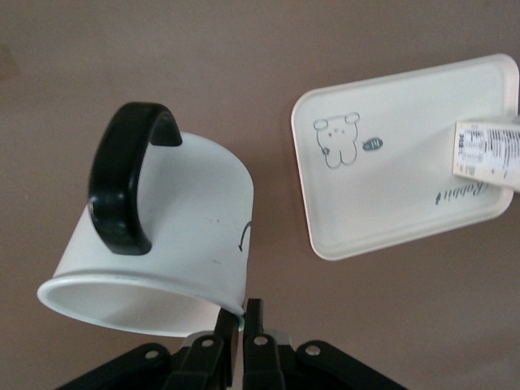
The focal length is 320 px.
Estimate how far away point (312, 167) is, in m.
0.390
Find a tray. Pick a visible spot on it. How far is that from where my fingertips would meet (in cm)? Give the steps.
Where the fingertips would meet: at (242, 317), depth ≈ 16.4 cm
Tray: at (374, 138), depth ≈ 39.6 cm
Forward = object depth - fingertip depth = 39.6 - 16.4 = 23.2 cm
Right of the fingertips ≈ 15.2 cm
Down from the fingertips ≈ -13.8 cm
Total distance = √(forward² + right² + down²) = √(23.2² + 15.2² + (-13.8)²) = 31.0 cm
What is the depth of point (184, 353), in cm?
11.7
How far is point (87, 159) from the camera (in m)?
0.346
